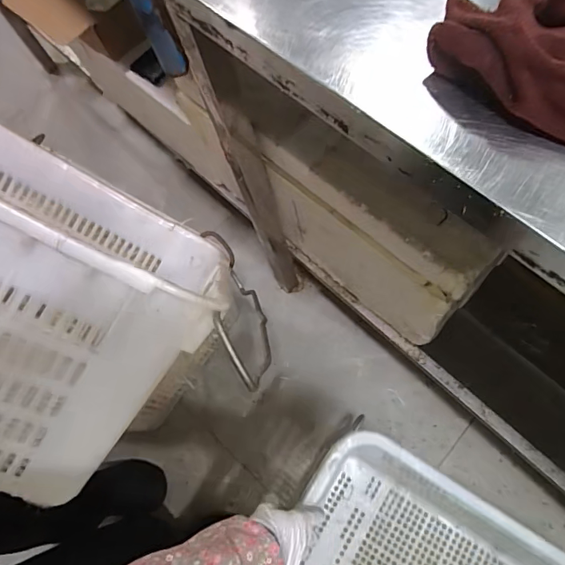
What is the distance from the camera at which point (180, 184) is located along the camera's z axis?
1.346 m

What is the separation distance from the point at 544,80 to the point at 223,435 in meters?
0.975

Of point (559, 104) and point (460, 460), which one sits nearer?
point (559, 104)

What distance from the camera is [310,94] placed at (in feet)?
1.138

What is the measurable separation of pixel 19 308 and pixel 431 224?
462 millimetres

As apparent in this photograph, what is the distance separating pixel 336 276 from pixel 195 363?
387 mm

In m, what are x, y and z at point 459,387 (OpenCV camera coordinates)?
(0.333, 0.197, 0.811)

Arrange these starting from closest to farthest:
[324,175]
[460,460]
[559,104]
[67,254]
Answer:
[559,104], [67,254], [324,175], [460,460]

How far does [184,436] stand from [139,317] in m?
0.703

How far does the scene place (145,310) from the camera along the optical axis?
0.446 meters

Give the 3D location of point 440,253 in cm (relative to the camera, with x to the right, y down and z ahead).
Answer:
(19.9, -3.6, 54.4)

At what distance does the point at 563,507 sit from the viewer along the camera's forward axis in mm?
866

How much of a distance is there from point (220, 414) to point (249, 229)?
0.500m

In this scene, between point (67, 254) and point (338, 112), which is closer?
point (338, 112)

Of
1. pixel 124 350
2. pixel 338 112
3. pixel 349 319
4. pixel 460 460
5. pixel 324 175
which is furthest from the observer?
pixel 349 319

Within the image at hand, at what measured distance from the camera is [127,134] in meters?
1.463

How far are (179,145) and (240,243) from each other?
1.087ft

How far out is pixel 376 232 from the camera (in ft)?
1.963

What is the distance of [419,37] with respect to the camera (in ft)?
1.117

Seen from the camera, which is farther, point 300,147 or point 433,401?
point 433,401

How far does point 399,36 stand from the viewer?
1.121ft

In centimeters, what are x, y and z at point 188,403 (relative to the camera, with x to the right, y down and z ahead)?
(-22.1, 29.0, 109.8)

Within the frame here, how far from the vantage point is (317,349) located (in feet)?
3.575
